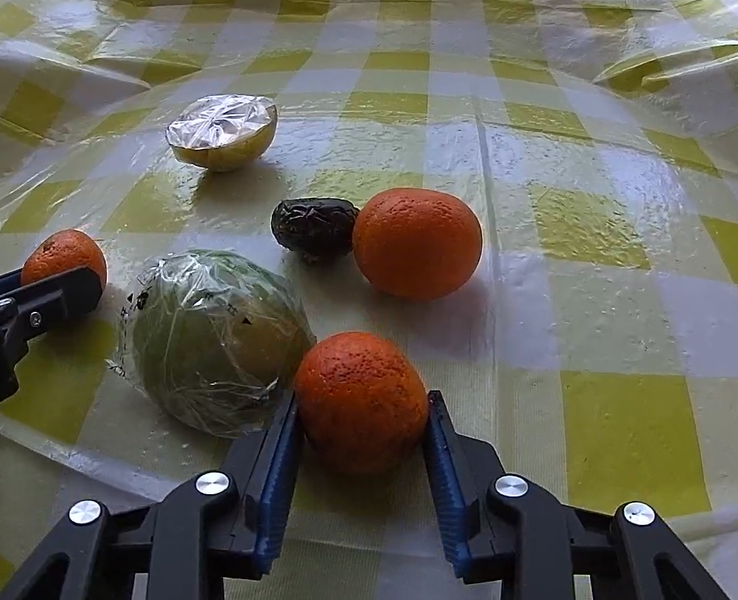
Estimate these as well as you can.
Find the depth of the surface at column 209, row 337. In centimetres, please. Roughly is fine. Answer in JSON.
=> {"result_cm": 12}
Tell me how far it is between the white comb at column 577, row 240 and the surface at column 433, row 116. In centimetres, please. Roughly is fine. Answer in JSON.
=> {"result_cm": null}
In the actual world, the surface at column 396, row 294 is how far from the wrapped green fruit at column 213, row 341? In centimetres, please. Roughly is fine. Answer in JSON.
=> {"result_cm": 6}
